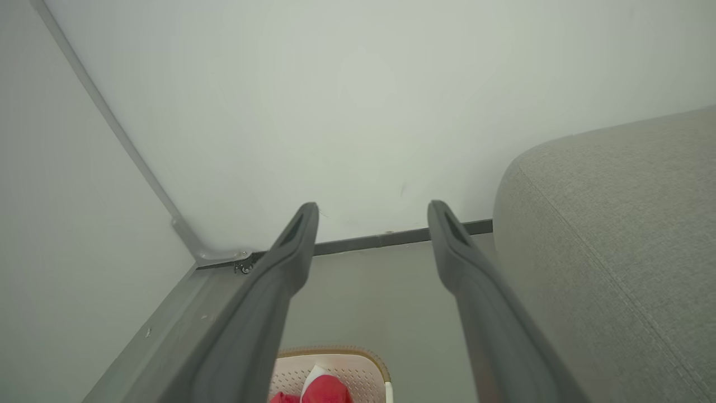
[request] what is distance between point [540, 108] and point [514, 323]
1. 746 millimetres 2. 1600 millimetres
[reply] 1
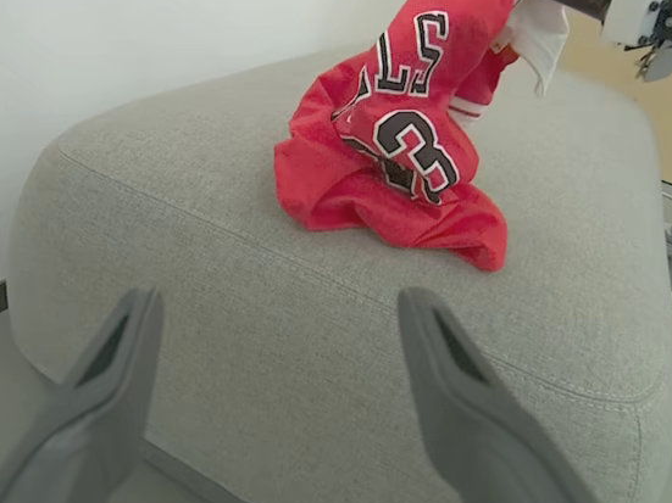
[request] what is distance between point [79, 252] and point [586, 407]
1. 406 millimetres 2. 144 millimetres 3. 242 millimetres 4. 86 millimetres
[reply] 1
